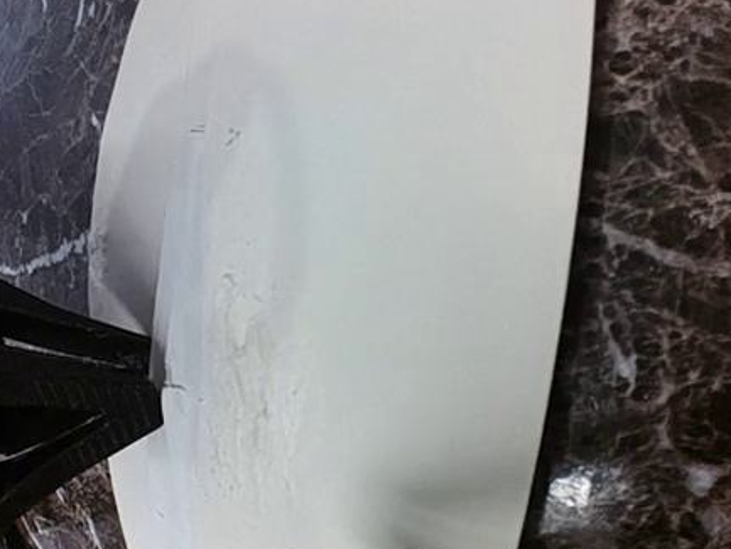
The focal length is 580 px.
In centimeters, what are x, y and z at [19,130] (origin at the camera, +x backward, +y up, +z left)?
(-25.6, 7.4, 17.8)

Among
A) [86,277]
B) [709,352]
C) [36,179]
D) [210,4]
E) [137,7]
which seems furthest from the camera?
[36,179]

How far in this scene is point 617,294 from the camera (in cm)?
8.0

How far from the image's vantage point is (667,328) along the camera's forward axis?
75 millimetres

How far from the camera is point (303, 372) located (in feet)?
0.386

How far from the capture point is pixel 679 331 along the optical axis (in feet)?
0.242

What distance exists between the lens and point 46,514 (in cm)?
27.3

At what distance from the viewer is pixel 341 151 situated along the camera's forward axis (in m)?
0.109

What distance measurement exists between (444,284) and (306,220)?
3.4 cm

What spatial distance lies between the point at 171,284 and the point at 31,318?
42 mm

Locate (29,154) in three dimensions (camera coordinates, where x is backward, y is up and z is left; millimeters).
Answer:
(-242, 58, 161)

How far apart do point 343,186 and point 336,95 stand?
0.018 m

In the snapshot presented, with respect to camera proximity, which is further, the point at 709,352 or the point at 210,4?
the point at 210,4

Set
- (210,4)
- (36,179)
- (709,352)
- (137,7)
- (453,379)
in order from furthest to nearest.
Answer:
(36,179)
(137,7)
(210,4)
(453,379)
(709,352)

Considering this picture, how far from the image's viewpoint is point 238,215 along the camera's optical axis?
13.0cm

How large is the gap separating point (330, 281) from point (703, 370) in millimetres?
69

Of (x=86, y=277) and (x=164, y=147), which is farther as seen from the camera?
(x=86, y=277)

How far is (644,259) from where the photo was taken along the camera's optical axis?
77 millimetres

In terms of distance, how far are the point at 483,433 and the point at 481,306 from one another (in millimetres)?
21

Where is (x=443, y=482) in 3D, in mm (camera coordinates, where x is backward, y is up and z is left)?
(-97, -37, -13)

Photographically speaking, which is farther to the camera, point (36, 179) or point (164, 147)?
point (36, 179)

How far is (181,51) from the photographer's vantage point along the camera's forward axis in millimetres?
147
